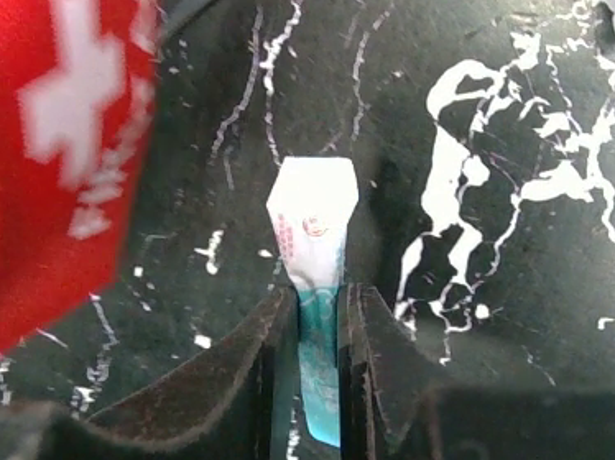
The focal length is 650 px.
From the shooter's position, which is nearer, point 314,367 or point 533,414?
point 533,414

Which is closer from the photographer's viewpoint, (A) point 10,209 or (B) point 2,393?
(A) point 10,209

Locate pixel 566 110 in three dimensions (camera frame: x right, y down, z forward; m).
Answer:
(0.071, -0.033, 0.172)

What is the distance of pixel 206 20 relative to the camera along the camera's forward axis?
202mm

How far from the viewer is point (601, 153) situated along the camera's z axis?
0.563 ft

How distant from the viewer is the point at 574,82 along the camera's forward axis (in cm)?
17.0

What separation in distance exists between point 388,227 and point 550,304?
53 millimetres

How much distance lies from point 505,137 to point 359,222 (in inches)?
2.02

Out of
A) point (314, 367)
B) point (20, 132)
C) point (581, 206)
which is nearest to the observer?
point (20, 132)

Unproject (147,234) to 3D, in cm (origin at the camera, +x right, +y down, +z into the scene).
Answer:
(-5.5, 0.1, 22.9)

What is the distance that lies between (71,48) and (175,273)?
0.433 feet

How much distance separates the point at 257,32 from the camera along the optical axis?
197 millimetres

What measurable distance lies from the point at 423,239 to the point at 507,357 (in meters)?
0.045

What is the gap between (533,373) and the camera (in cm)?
19.3

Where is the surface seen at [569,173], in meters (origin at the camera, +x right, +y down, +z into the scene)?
(0.073, -0.016, 0.176)

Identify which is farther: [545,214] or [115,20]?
[545,214]

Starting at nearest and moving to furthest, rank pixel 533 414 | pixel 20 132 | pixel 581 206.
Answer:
1. pixel 533 414
2. pixel 20 132
3. pixel 581 206

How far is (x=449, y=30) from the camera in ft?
0.583

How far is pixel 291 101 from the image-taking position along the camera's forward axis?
7.82 inches

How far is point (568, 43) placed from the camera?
6.60 inches

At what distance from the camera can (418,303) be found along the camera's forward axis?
201mm

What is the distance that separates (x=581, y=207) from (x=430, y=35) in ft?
0.212
